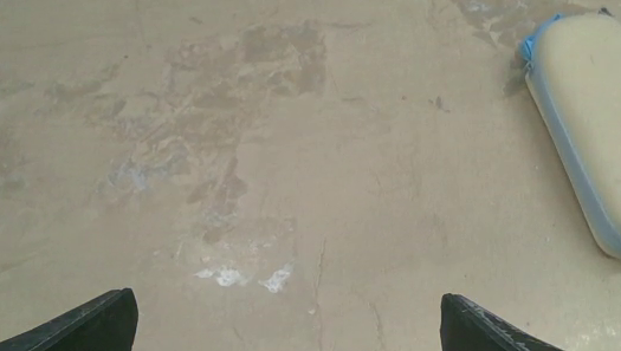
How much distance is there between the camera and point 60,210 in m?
0.41

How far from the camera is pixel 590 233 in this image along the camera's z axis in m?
0.36

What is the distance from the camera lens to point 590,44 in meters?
0.36

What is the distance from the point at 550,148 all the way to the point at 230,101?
0.26m

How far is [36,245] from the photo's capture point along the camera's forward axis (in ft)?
1.31

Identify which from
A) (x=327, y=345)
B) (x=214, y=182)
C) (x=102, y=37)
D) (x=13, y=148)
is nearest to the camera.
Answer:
(x=327, y=345)

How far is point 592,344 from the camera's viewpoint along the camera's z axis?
1.059 feet

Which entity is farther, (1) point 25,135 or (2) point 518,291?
(1) point 25,135

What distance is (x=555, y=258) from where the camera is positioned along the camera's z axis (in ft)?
1.16

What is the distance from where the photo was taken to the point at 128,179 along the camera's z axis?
1.374ft

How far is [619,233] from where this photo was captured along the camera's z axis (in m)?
0.32

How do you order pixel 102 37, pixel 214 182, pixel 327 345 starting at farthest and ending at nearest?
pixel 102 37
pixel 214 182
pixel 327 345

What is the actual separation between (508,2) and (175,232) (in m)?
0.35

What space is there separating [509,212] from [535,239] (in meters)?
0.03

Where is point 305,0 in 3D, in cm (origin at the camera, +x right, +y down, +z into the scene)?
(-0.5, -16.2, 48.8)

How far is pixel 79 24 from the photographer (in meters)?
0.51

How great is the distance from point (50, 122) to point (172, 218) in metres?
0.16

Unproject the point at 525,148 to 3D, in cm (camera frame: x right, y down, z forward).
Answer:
(16.5, -2.0, 39.4)

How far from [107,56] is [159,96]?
7.6 cm

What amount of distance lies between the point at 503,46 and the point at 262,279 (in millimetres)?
280

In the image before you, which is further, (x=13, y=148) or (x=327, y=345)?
(x=13, y=148)

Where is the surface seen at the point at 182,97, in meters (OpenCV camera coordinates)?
(-0.111, -0.067, 0.452)

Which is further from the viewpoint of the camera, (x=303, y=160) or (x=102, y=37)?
(x=102, y=37)
